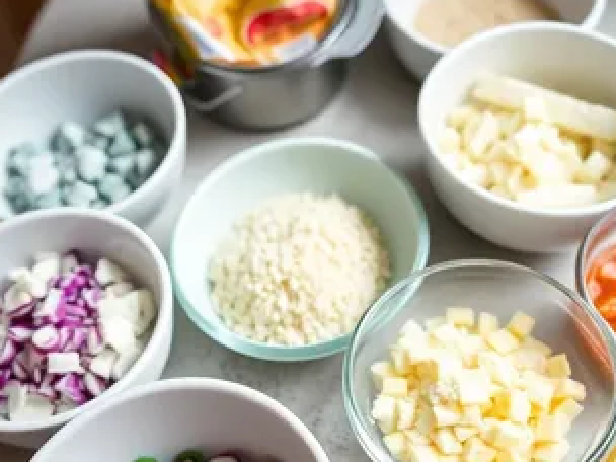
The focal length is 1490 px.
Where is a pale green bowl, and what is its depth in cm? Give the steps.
Location: (272, 183)
Endpoints: (171, 268), (404, 179)
Apparent span = √((404 - 171)² + (268 - 179)²) = 249 px
Real span ≈ 13.7 cm
Distance from the camera = focal length × real span / apparent span = 1490 × 13.7 / 249 = 82.0 cm
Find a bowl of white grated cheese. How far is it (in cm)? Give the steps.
Location: (294, 246)
Endpoints: (181, 300), (414, 191)
Apparent span = √((414 - 181)² + (300 - 191)²) = 257 px
Real span ≈ 13.8 cm
Distance from the camera = focal length × real span / apparent span = 1490 × 13.8 / 257 = 80.0 cm
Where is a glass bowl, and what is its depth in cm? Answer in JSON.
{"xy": [501, 302], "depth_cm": 78.9}
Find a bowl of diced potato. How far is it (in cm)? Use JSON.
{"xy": [483, 383], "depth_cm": 73.5}
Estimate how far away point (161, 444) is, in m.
0.738
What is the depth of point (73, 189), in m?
0.820
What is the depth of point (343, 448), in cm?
76.2
